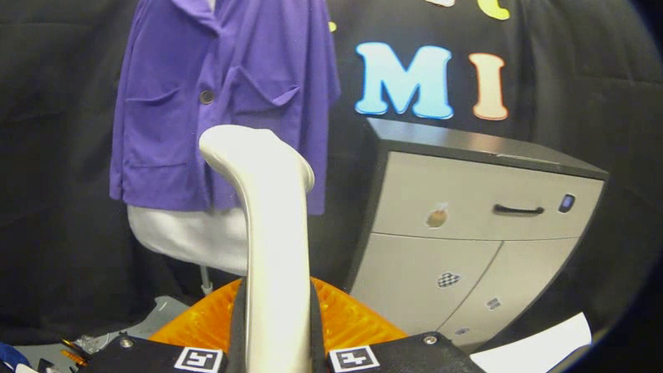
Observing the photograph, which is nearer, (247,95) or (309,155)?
(247,95)

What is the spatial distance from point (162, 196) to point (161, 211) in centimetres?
3.1

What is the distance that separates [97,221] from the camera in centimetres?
72.0

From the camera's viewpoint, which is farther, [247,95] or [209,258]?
[209,258]

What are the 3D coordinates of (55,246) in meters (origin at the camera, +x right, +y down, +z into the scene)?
(-0.909, 0.276, 0.552)

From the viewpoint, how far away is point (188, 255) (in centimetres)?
42.6

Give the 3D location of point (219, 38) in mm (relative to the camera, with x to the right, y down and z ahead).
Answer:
(-155, -250, 322)

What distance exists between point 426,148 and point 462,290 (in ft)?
1.109

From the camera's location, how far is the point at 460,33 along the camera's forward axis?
81.2 centimetres

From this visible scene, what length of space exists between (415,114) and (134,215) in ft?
2.953

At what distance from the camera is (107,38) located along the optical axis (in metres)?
0.587

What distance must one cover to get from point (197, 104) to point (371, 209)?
0.311 meters

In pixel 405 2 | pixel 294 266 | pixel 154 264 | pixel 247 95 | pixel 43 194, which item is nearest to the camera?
pixel 294 266

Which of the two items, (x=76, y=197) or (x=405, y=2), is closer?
(x=76, y=197)

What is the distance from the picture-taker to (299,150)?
15.67 inches

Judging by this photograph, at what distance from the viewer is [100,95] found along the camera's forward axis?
64.3 centimetres

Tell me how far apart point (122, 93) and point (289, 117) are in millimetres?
326

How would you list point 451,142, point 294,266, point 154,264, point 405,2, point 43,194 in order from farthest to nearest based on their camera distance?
point 154,264 > point 405,2 > point 43,194 > point 451,142 > point 294,266

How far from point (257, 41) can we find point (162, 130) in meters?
0.225

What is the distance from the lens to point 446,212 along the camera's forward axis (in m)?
0.394

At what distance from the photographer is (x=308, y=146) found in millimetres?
397

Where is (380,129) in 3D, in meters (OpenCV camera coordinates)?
(0.087, -0.109, 0.454)

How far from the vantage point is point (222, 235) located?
0.417 m
